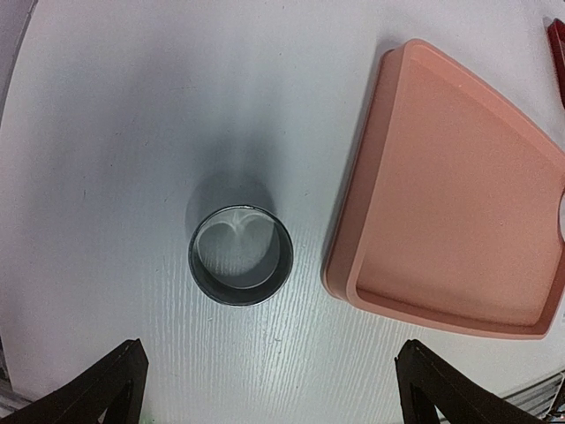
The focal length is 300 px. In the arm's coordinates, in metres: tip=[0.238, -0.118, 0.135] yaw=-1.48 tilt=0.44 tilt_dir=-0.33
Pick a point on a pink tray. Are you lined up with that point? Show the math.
Pink tray: at (448, 242)
Going straight down, the gripper lands at: (242, 265)
Offset right in the image ≈ 0.180 m
Offset up in the image ≈ 0.013 m
Image right, in the arm's axes = (cos(yaw), sin(yaw)) = (cos(-1.48), sin(-1.48)) = (0.091, -0.996)
Image up, in the arm's axes = (-sin(yaw), cos(yaw)) = (0.996, 0.091)
Move = offset right · image right + offset up · image up = 0.180 · (0.091, -0.996) + 0.013 · (0.996, 0.091) = (0.029, -0.178) m
Goal = tip + move = (0.238, -0.118) + (0.029, -0.178) = (0.267, -0.296) m
Distance to move = √(0.029² + (-0.178)²) = 0.180 m
Lined up (within 0.02 m)? 0.180 ≥ 0.02, so no
